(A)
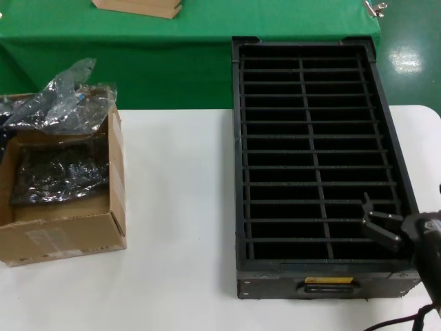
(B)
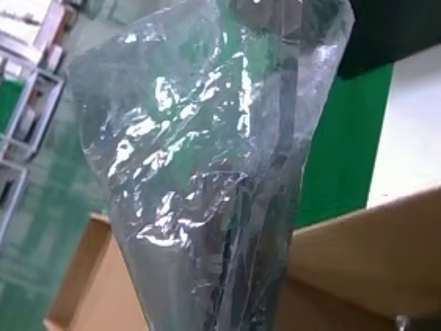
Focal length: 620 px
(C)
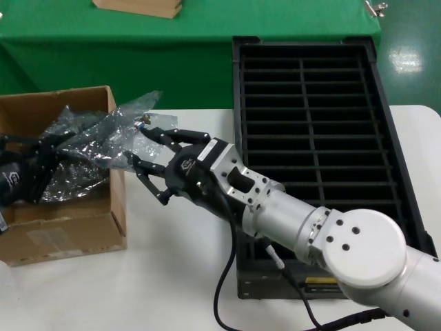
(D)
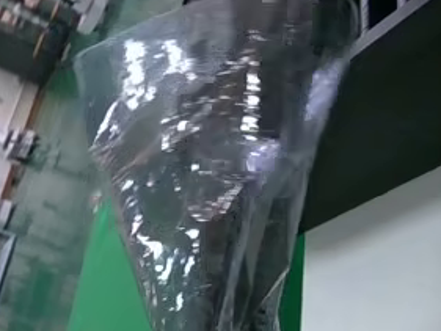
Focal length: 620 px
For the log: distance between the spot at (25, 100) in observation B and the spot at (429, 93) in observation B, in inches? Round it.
Approximately 245 in.
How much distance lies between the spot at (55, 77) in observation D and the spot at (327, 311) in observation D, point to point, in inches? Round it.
Approximately 297 in.
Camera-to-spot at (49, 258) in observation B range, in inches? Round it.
Approximately 178 in.
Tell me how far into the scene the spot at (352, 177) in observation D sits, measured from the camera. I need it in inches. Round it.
Approximately 23 in.
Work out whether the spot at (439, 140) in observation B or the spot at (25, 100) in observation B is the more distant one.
The spot at (25, 100) in observation B.
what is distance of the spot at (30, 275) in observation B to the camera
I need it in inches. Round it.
Approximately 188 in.
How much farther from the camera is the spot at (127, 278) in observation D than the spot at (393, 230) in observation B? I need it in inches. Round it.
32 in.
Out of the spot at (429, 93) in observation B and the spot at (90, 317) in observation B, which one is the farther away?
The spot at (90, 317) in observation B.
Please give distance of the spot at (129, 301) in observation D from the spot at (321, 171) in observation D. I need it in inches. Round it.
Approximately 25 in.
